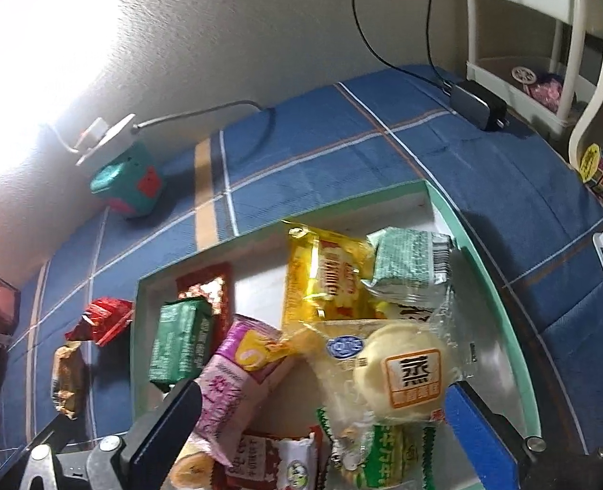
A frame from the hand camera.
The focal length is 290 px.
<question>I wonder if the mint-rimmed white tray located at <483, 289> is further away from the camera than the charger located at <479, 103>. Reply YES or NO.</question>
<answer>NO.</answer>
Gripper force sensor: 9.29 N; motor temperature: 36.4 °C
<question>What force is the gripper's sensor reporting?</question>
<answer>9.29 N</answer>
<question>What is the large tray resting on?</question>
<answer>The tray is resting on a blue cloth with white and brown stripes.</answer>
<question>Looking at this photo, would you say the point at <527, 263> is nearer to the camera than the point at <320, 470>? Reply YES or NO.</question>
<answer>NO.</answer>
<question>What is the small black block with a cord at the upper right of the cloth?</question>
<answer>It looks like a power adapter.</answer>
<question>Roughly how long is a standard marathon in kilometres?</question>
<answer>A standard marathon is about 42.2 kilometres long.</answer>
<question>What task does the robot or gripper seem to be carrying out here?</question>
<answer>It seems to be picking up or sorting packaged snacks.</answer>
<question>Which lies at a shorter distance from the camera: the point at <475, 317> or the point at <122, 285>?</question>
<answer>The point at <475, 317>.</answer>
